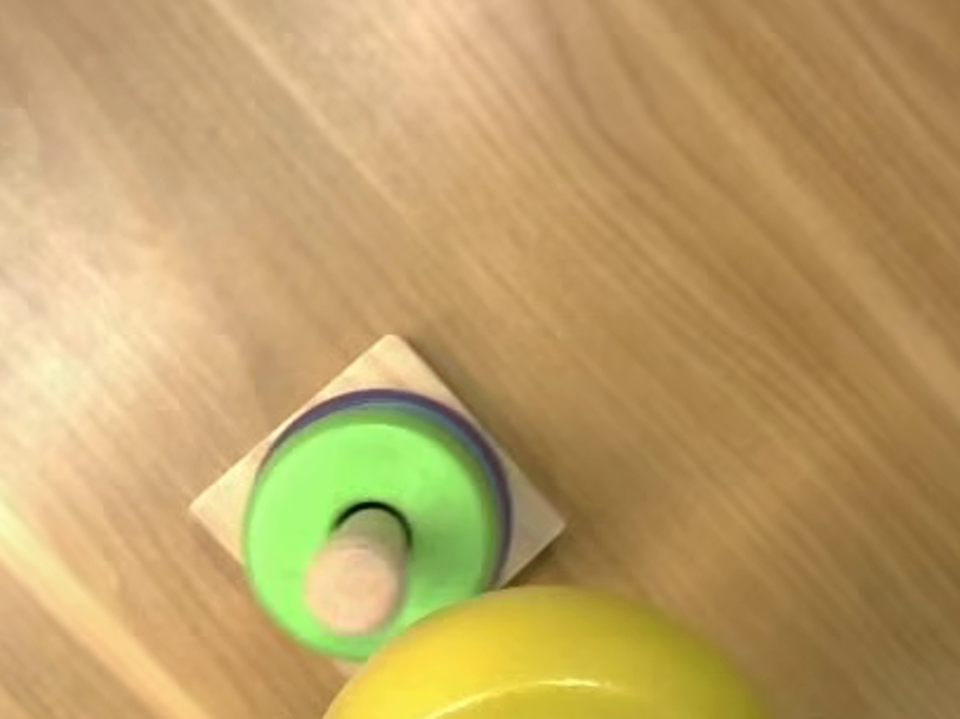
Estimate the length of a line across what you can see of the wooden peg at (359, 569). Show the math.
Actual span ≈ 1.6 cm
Opposite edges: (323, 544), (402, 600)
Span in pixels = √((402 - 323)² + (600 - 544)²) = 97 px
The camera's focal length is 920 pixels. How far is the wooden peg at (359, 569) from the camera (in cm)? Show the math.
Distance = focal length · actual span / span in pixels = 920 · 1.6 / 97 = 15.2 cm
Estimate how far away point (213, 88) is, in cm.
29.7
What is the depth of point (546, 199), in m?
0.314
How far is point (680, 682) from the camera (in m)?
0.081
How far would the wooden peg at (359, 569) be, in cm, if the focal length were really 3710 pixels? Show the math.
Distance = focal length · actual span / span in pixels = 3710 · 1.6 / 97 = 61.2 cm
